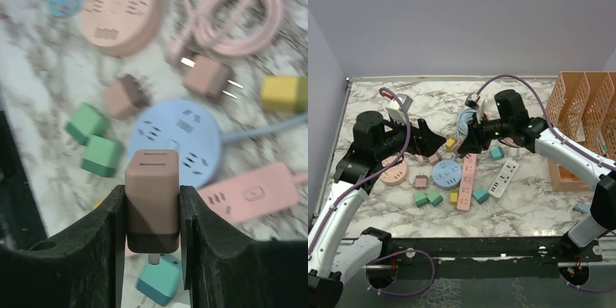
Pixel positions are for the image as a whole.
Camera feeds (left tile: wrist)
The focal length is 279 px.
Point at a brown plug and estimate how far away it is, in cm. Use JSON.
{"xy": [152, 182], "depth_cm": 12.7}
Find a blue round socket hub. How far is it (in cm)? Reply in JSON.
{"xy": [176, 137], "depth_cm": 30.6}
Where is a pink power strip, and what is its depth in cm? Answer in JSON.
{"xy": [246, 192], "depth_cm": 27.5}
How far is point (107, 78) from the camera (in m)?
0.383
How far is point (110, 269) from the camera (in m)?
0.080
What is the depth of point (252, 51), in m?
0.303
